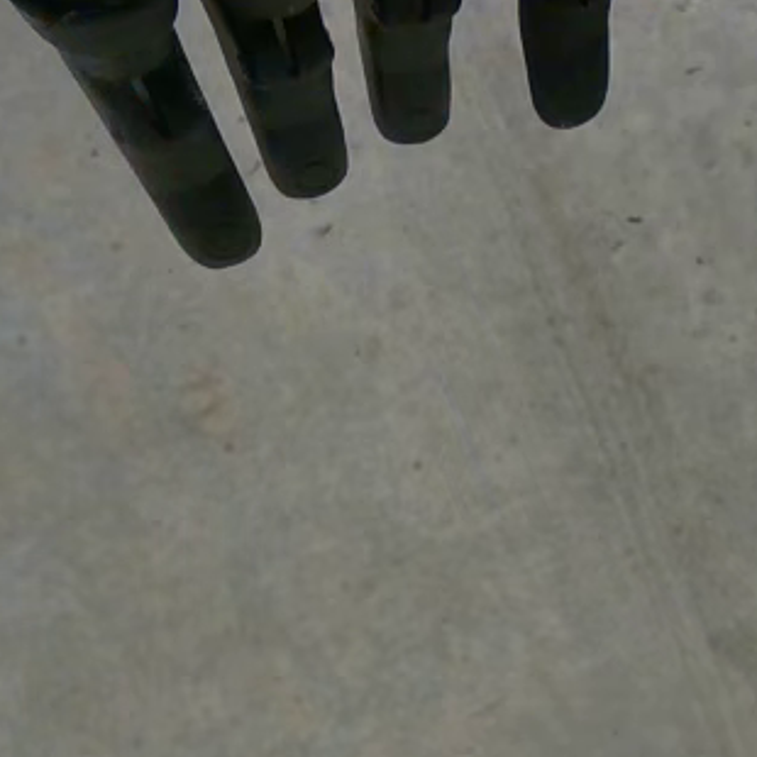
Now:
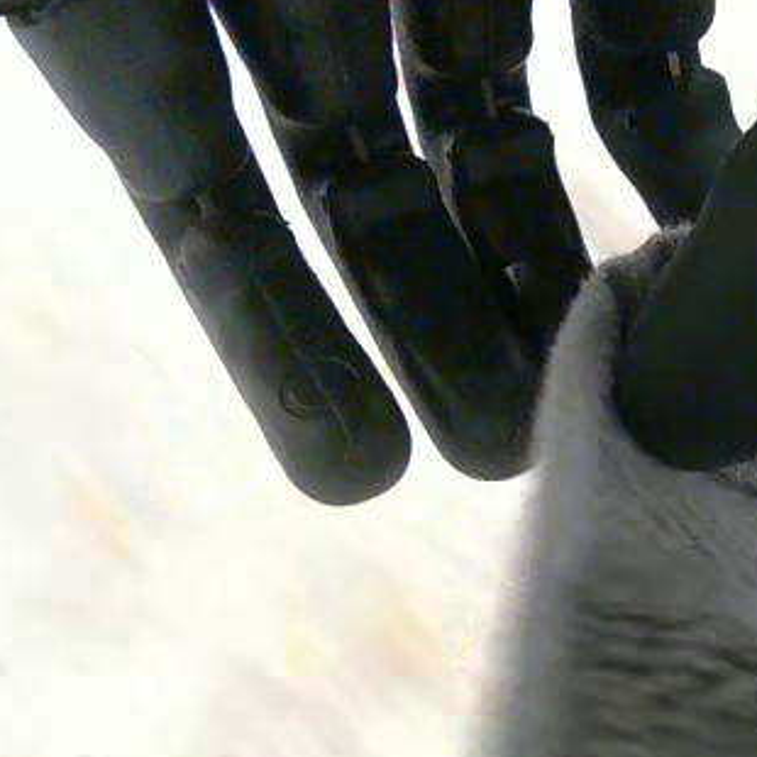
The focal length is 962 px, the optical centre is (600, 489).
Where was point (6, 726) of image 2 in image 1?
out of view
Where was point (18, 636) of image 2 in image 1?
out of view
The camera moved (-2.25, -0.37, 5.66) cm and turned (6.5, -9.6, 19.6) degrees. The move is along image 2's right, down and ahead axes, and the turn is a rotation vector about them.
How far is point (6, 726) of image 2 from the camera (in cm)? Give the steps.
Same point in image 1: out of view, so can't triangulate
Estimated depth: about 58.4 cm
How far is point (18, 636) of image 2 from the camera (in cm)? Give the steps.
Same point in image 1: out of view, so can't triangulate
Estimated depth: about 59.4 cm
